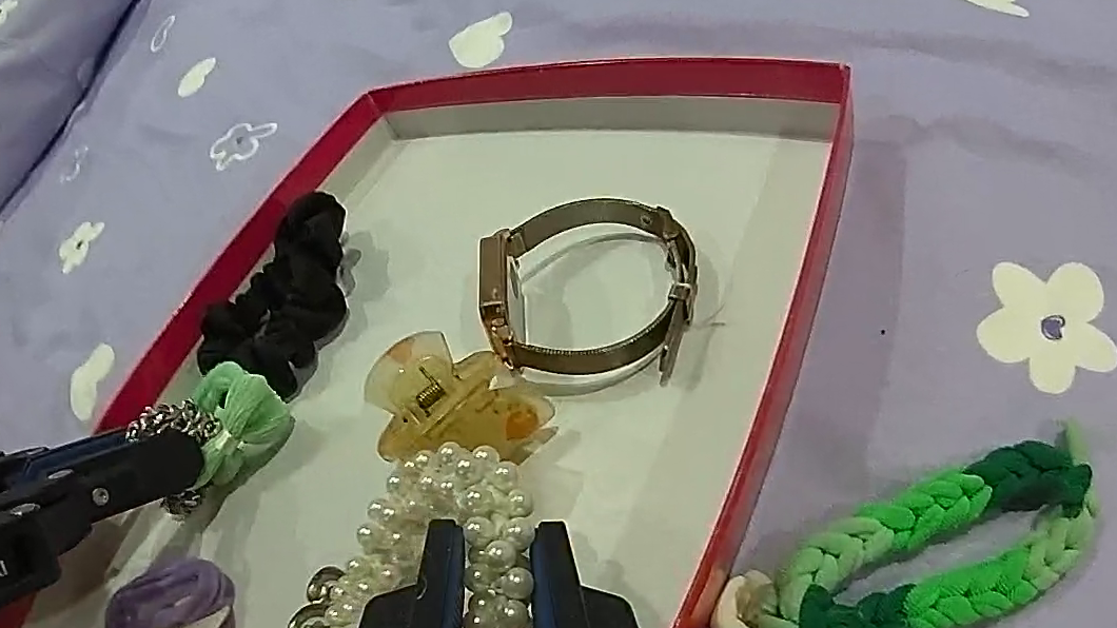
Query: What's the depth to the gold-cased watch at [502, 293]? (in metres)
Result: Roughly 0.17 metres
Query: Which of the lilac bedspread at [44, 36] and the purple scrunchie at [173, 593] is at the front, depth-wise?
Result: The purple scrunchie
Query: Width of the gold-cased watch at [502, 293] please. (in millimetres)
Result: Roughly 58 millimetres
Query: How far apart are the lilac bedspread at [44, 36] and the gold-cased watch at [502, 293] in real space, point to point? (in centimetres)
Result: Roughly 63 centimetres
